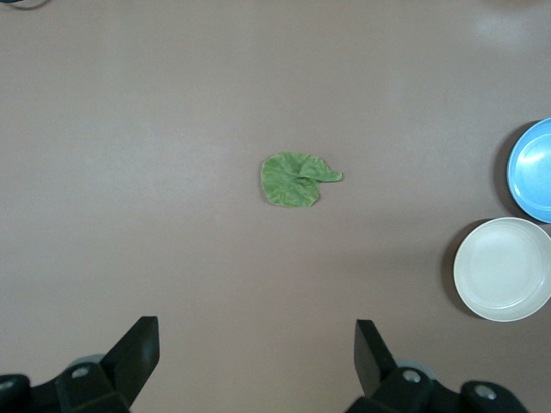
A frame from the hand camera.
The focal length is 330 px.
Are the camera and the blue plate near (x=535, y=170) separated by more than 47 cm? yes
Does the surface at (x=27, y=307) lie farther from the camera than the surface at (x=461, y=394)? yes
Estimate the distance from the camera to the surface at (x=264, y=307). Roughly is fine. Close to 64 cm.
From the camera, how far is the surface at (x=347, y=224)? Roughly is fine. 63 cm from the camera.
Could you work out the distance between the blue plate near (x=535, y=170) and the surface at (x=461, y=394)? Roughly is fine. I get 69 cm.
